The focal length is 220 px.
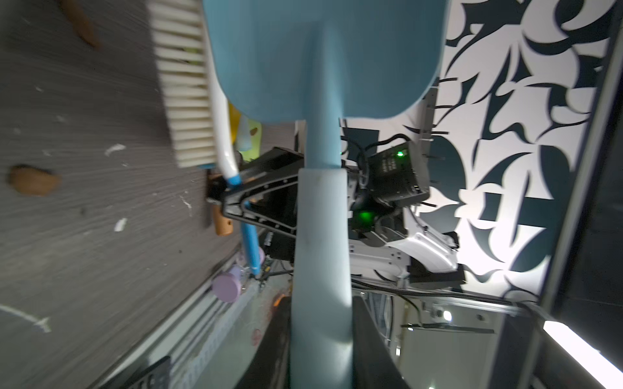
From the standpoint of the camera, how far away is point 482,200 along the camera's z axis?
0.748 m

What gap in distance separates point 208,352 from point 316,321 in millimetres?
379

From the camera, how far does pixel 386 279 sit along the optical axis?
473mm

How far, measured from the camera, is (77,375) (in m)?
0.164

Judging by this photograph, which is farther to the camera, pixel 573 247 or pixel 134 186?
pixel 573 247

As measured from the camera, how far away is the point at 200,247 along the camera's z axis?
296mm

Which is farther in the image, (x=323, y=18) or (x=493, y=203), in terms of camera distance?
(x=493, y=203)

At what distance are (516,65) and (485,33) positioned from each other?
0.446 ft

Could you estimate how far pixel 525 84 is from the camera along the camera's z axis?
26.55 inches

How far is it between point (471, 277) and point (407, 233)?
0.703 m

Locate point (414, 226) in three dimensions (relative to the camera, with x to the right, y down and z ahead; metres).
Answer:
(0.145, 0.054, 0.325)

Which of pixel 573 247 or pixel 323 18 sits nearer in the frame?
pixel 323 18

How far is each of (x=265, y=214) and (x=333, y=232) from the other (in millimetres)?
109

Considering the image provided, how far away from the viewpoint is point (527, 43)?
0.655 meters

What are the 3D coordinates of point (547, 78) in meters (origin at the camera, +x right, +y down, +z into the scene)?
(0.705, -0.312, 0.665)

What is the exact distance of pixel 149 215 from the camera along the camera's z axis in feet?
0.692

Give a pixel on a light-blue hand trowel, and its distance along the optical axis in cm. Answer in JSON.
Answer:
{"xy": [323, 56], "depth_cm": 8.6}

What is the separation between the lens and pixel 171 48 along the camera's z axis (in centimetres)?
10.7
